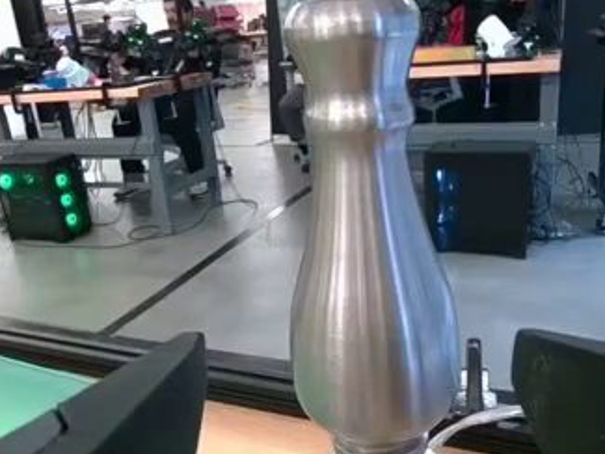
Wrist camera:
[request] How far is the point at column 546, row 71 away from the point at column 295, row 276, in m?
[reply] roughly 1.42 m
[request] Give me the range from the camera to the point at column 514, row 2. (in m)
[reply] roughly 2.97 m
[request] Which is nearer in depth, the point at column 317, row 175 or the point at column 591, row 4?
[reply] the point at column 317, row 175
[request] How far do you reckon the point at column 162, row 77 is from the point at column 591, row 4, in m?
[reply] roughly 2.70 m
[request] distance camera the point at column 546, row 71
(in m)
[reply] roughly 2.62 m
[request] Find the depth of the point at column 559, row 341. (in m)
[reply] roughly 0.09 m
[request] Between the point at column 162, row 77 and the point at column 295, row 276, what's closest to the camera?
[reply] the point at column 295, row 276
